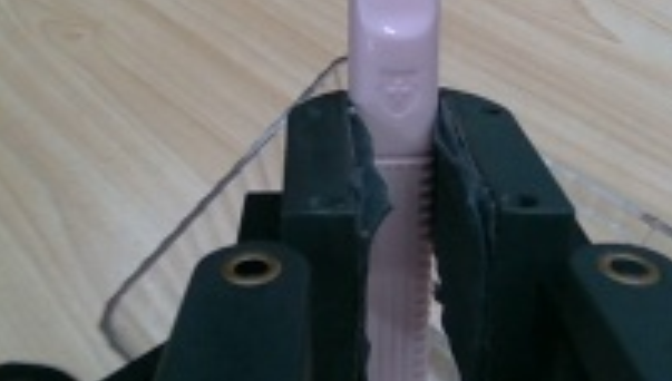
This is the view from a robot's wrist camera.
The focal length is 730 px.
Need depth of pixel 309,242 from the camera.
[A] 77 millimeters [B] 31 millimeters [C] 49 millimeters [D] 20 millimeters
A
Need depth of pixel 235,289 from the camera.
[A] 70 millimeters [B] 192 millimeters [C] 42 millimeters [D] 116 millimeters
A
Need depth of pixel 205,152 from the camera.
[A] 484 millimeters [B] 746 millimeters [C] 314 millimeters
C
